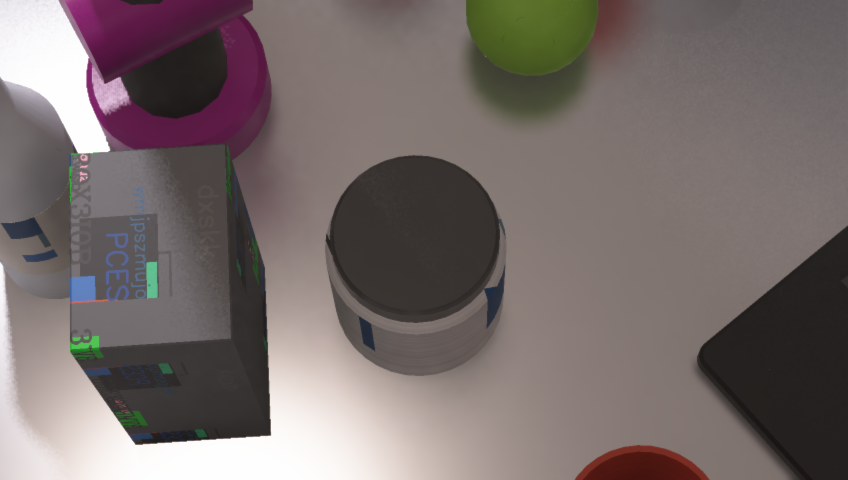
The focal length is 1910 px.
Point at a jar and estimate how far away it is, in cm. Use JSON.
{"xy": [416, 265], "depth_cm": 88.1}
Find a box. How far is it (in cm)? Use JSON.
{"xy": [169, 293], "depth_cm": 80.4}
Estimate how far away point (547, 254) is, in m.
0.986
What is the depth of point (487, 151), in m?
1.006
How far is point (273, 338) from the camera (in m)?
0.974
